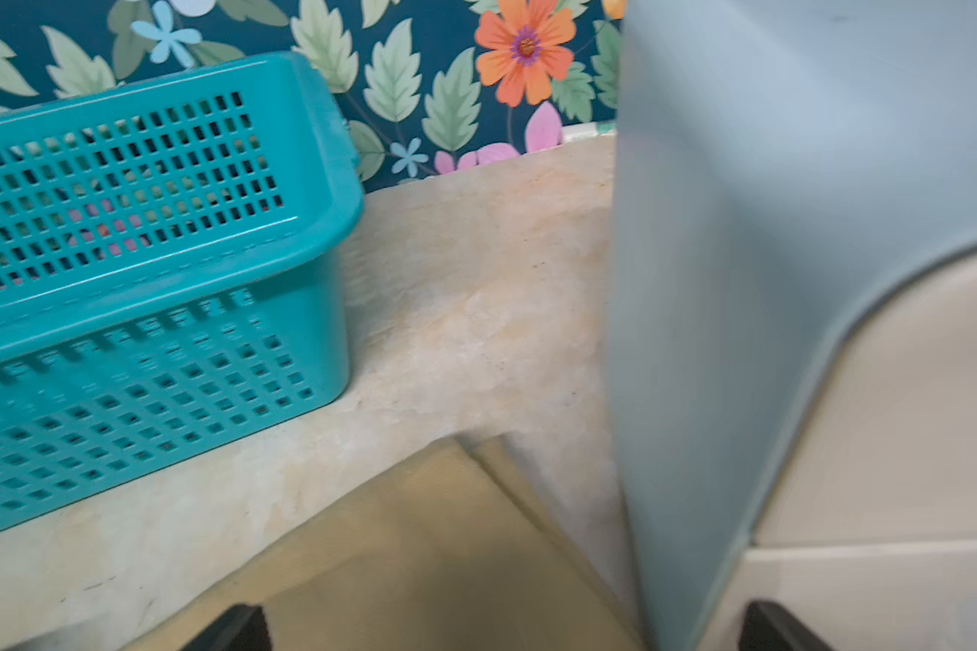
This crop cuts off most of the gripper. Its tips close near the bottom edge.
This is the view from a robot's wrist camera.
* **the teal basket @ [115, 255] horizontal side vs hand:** left
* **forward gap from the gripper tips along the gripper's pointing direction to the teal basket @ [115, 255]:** 28 cm
